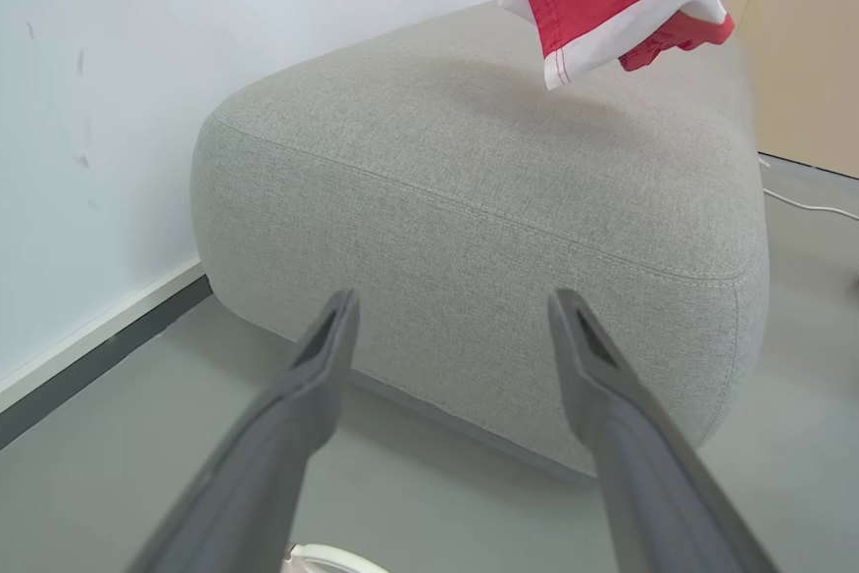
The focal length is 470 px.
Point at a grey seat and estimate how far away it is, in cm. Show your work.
Position in the image: (489, 179)
Edges: (191, 179), (769, 277)
Apparent span = √((769 − 191)² + (277 − 179)²) = 586 px
Physical span ≈ 51.9 cm
Distance from the camera = focal length × physical span ÷ apparent span = 470 × 51.9 ÷ 586 = 41.6 cm
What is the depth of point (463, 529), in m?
0.483
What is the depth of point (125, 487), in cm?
46.8
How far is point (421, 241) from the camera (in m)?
0.386
